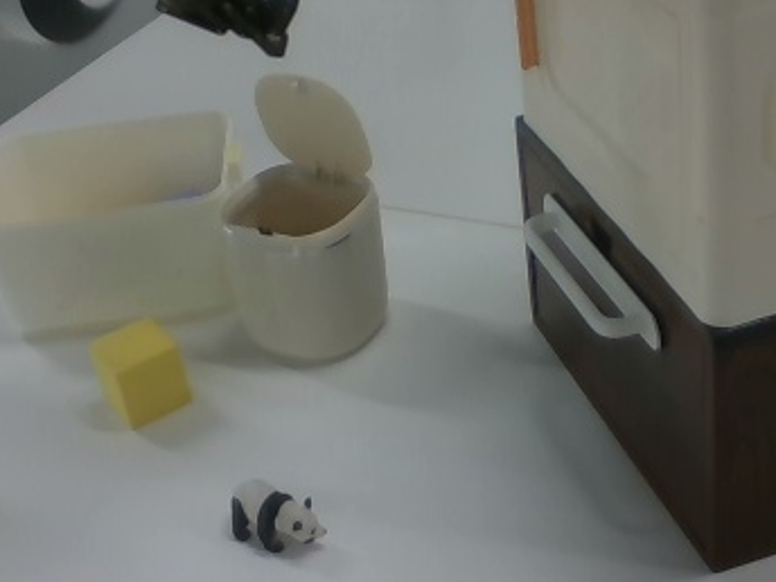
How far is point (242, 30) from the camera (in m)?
1.081
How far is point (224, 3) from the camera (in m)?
1.021
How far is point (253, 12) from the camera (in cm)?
105.6
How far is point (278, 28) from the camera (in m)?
1.063
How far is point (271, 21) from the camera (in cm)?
105.4
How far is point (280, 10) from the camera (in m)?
1.031
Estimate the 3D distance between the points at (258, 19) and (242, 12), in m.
0.027
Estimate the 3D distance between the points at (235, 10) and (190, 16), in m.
0.062
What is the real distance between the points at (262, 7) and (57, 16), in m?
0.275
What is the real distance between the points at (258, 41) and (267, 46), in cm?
0.9
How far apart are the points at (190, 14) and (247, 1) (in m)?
0.065
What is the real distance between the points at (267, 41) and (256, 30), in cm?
2.2
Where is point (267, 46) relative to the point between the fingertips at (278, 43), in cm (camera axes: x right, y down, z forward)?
-0.8, 0.5, -1.8
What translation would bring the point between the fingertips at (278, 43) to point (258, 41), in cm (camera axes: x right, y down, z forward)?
-1.4, 0.2, -2.4
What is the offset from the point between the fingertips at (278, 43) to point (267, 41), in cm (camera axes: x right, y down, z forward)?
-0.7, 0.3, -2.7
